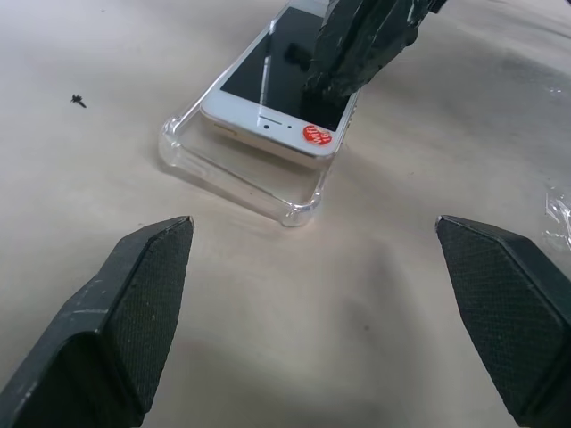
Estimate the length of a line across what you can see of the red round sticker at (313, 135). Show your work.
Real span ~ 1.1 cm
Edges: (303, 130), (329, 142)
Apparent span = sqrt((329 - 303)**2 + (142 - 130)**2) = 29 px
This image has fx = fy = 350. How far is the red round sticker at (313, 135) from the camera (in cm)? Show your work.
Depth = focal length * real span / apparent span = 350 * 1.1 / 29 = 13.3 cm
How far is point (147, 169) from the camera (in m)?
0.128
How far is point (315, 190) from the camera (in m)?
0.136
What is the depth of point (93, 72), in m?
0.154
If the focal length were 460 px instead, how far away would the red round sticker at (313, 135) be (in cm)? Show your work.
Depth = focal length * real span / apparent span = 460 * 1.1 / 29 = 17.4 cm
